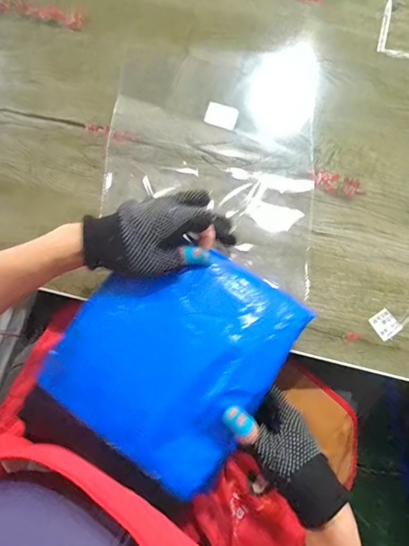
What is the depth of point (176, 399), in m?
0.321
